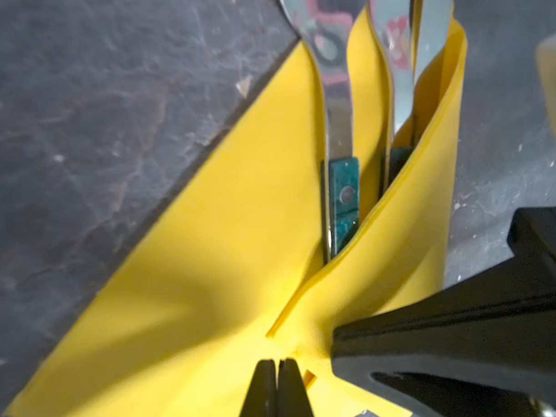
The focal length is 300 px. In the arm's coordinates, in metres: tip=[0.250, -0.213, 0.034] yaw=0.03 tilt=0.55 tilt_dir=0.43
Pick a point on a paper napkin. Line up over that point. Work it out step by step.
Paper napkin: at (211, 318)
Spot straight below the gripper: (241, 335)
Offset right in the image ≈ -0.012 m
Offset up in the image ≈ 0.010 m
Image right, in the arm's axes = (cos(yaw), sin(yaw)) = (cos(0.03), sin(0.03)) = (1.000, 0.030)
Image up, in the arm's axes = (-sin(yaw), cos(yaw)) = (-0.030, 1.000)
Move = offset right * image right + offset up * image up = -0.012 * (1.000, 0.030) + 0.010 * (-0.030, 1.000) = (-0.012, 0.010) m
New position = tip + move = (0.250, -0.213) + (-0.012, 0.010) = (0.238, -0.203) m
Distance to move = sqrt((-0.012)^2 + 0.010^2) = 0.016 m
Lined up before moving (within 0.02 m)? 0.016 < 0.02, so yes
